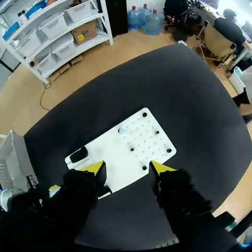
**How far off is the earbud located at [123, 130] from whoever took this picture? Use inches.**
11.9

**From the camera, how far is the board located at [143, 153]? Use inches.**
11.3

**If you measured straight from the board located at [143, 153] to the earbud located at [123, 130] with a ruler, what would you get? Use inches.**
3.2

